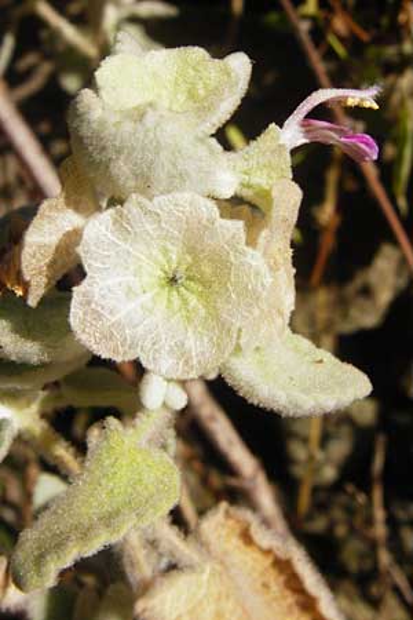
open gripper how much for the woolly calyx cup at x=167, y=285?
19 millimetres
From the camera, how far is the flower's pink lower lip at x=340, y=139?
153 millimetres
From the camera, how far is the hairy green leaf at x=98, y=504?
150 millimetres
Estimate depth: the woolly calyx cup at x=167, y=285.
149 millimetres
